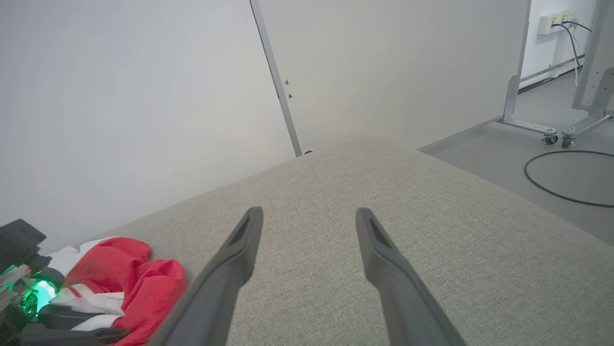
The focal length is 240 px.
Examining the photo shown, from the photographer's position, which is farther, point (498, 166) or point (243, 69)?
point (498, 166)

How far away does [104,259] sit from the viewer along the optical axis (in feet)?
0.881

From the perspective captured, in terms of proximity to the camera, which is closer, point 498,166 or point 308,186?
point 308,186

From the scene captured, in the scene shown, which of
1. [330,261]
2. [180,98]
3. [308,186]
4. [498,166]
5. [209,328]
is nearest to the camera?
[209,328]

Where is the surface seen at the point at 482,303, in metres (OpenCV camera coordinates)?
(0.141, 0.106, 0.183)

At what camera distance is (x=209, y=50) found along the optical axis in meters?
0.526

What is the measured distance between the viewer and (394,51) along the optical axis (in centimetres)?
70.3

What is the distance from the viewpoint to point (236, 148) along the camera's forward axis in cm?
63.8

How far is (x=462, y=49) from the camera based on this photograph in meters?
0.782

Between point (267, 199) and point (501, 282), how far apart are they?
11.37 inches

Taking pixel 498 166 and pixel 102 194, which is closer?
pixel 102 194

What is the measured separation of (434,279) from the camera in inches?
8.18

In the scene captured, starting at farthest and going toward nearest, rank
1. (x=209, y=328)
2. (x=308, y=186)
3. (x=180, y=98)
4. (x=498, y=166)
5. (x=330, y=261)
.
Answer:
(x=498, y=166)
(x=180, y=98)
(x=308, y=186)
(x=330, y=261)
(x=209, y=328)

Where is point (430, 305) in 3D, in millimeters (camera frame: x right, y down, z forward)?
(33, 35, 61)

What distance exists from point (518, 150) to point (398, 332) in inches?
44.68

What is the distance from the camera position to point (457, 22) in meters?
0.733

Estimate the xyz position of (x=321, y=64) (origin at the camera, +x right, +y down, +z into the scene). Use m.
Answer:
(0.042, -0.294, 0.646)

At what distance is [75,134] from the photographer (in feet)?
1.623

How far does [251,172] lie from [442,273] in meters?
0.553

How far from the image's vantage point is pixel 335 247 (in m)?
0.257

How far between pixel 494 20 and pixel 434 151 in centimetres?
50.1

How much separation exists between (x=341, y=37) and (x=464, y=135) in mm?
790

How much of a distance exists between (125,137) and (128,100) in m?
0.087
